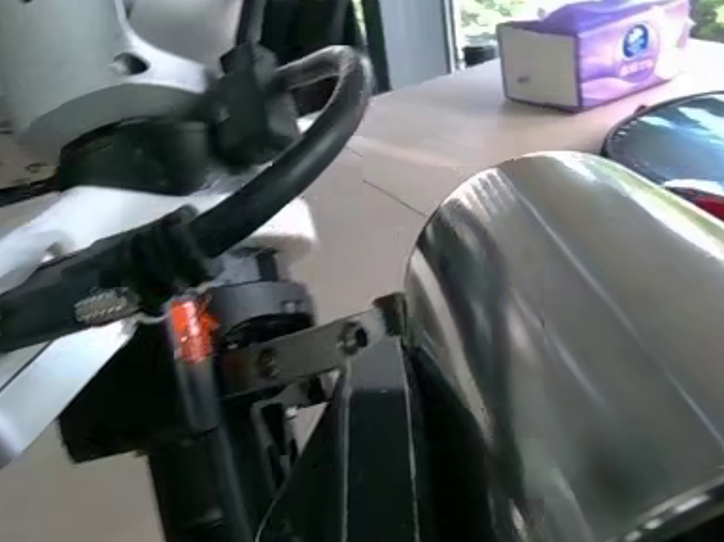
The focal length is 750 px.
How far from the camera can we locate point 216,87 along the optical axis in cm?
16.2

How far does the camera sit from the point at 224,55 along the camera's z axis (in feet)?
0.548

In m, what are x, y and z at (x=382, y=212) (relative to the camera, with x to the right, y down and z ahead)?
(0.013, -0.037, 0.487)

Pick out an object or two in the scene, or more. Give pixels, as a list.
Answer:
- cup [666,393]

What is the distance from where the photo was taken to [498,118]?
0.635 metres

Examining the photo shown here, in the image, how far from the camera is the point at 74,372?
0.416 feet

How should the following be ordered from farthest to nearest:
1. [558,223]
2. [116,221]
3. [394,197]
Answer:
[394,197] → [116,221] → [558,223]

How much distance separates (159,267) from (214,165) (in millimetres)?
50

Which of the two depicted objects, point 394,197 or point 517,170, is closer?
point 517,170

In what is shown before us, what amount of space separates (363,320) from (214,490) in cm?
4.6

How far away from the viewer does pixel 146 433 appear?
5.84 inches

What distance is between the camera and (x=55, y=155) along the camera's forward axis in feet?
0.532

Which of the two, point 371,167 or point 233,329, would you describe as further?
point 371,167

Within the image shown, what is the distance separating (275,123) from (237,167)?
1.4 cm

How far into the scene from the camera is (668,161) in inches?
18.13

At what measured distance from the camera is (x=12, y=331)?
11.4 cm

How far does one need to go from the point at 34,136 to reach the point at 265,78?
50mm

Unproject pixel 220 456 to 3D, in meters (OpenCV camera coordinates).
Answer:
(-0.029, 0.038, 0.148)
